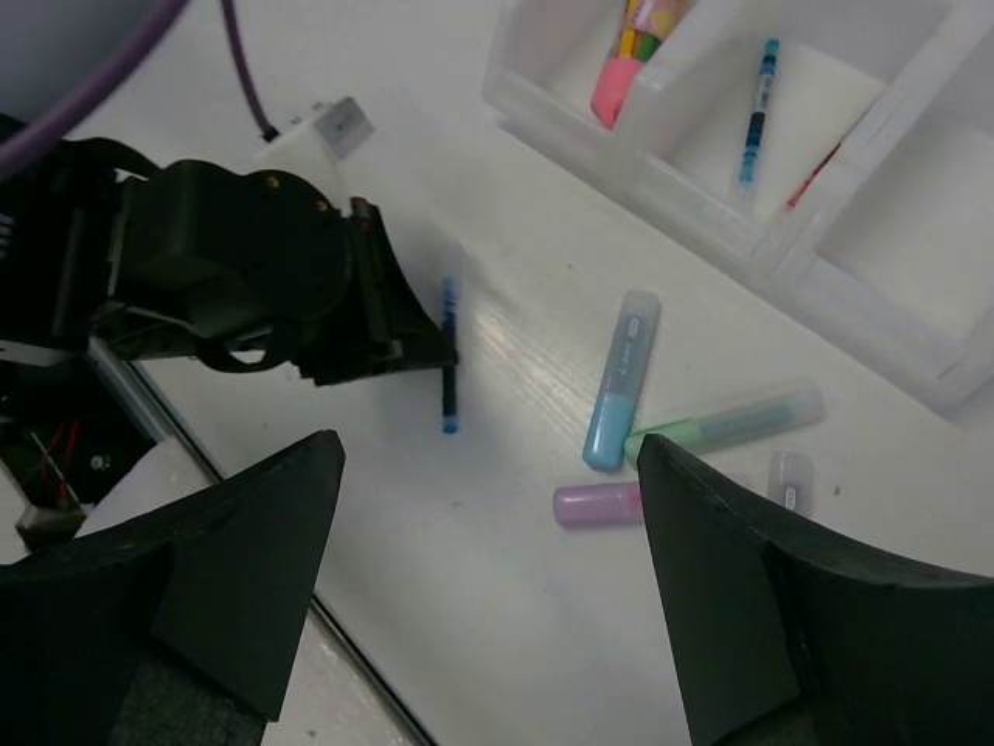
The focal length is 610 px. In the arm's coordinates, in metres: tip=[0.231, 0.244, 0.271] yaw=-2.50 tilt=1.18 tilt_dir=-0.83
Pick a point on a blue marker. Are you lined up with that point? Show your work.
Blue marker: pixel (612, 418)
Where the gripper would land, going straight down: (595, 512)
Gap right in the image ~ 0.013 m
Gap up in the image ~ 0.056 m
Image right, in the arm's axes = (cos(yaw), sin(yaw)) = (cos(-2.50), sin(-2.50)) = (-0.801, -0.598)
Image up, in the arm's axes = (-sin(yaw), cos(yaw)) = (0.598, -0.801)
Move = gap right * image right + gap up * image up = 0.013 * (-0.801, -0.598) + 0.056 * (0.598, -0.801) = (0.023, -0.053) m
Target = tip + move = (0.231, 0.244) + (0.023, -0.053) = (0.254, 0.191) m
Length of the move = sqrt(0.023**2 + (-0.053)**2) = 0.058 m
Lined up (within 0.02 m)? 0.058 >= 0.02, so no
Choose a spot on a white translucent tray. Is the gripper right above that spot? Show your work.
White translucent tray: pixel (881, 260)
Where the gripper would land, going straight down: (595, 512)
Gap right in the image ~ 0.185 m
Gap up in the image ~ 0.152 m
Image right, in the arm's axes = (cos(yaw), sin(yaw)) = (cos(-2.50), sin(-2.50)) = (-0.801, -0.598)
Image up, in the arm's axes = (-sin(yaw), cos(yaw)) = (0.598, -0.801)
Move = gap right * image right + gap up * image up = 0.185 * (-0.801, -0.598) + 0.152 * (0.598, -0.801) = (-0.057, -0.232) m
Target = tip + move = (0.231, 0.244) + (-0.057, -0.232) = (0.174, 0.012) m
Length of the move = sqrt((-0.057)**2 + (-0.232)**2) = 0.239 m
Lined up (within 0.02 m)? 0.239 >= 0.02, so no
